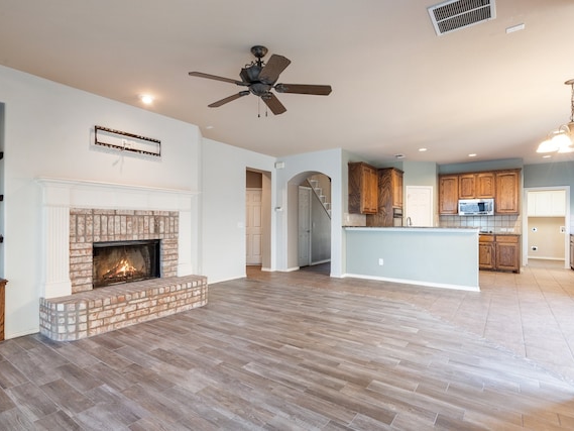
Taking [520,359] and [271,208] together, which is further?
[271,208]

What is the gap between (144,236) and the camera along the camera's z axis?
424 cm

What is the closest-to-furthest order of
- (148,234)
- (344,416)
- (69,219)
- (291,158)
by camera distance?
1. (344,416)
2. (69,219)
3. (148,234)
4. (291,158)

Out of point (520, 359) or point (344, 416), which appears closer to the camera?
point (344, 416)

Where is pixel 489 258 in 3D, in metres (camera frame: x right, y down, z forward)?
(4.86, 1.04, 7.45)

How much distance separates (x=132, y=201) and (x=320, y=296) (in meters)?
3.07

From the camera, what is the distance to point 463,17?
2299 mm

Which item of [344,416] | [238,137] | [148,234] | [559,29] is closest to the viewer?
[344,416]

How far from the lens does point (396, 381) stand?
2341mm

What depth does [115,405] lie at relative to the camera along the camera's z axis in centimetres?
204

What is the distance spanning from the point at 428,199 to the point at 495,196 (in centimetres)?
152

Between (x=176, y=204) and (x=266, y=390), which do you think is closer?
(x=266, y=390)

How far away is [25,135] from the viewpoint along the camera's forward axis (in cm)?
329

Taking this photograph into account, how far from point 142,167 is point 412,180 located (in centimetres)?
650

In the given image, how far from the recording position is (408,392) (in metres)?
2.19

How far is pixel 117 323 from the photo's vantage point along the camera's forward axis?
348cm

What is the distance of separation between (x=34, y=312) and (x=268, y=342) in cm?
255

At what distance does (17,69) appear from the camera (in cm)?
320

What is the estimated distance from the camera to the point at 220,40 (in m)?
2.65

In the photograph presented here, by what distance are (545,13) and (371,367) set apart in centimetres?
298

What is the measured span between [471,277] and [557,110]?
277 centimetres

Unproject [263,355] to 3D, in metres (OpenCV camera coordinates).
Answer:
(-0.21, 1.25, 2.78)

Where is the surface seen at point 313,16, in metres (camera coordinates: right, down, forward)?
(0.20, -1.49, 2.33)
